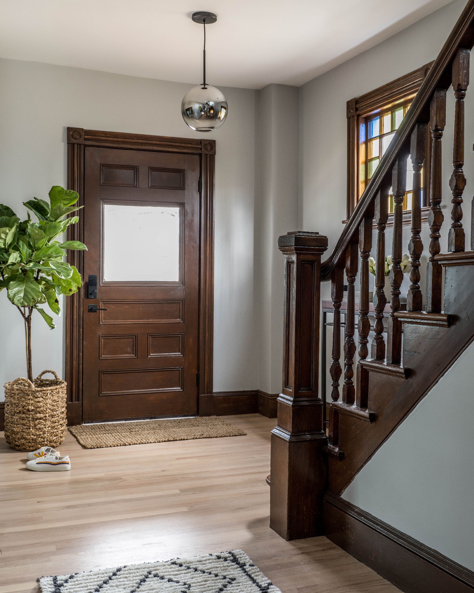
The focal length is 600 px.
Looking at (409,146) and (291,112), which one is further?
(291,112)

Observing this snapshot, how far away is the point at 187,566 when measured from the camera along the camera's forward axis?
2252 millimetres

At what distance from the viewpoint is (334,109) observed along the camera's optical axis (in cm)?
454

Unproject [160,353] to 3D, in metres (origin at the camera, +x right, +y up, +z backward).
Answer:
(-0.62, -0.47, -4.88)

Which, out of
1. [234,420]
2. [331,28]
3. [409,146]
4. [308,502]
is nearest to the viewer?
[409,146]

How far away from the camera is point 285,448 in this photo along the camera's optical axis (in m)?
2.53

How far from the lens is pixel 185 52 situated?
4.21 metres

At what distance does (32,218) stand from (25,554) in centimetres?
271

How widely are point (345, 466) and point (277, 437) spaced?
0.32 m

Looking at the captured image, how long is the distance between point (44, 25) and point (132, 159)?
123 cm

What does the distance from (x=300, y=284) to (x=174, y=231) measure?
2.53m

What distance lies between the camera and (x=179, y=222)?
4910 millimetres

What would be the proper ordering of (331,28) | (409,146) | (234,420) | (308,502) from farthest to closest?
(234,420) → (331,28) → (308,502) → (409,146)

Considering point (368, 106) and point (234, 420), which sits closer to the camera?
point (368, 106)

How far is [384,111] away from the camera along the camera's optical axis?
4.09 metres

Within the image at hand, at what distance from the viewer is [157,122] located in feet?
15.7

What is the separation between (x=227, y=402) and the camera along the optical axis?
5.06 metres

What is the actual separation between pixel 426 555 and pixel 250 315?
10.7 feet

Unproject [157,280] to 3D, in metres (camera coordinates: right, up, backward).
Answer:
(-0.65, 0.13, -4.86)

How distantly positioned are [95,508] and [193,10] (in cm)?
283

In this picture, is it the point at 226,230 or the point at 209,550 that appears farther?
the point at 226,230

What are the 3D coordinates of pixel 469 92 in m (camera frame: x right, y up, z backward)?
(1.23, 1.08, -3.16)

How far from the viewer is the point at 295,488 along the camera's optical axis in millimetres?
2520
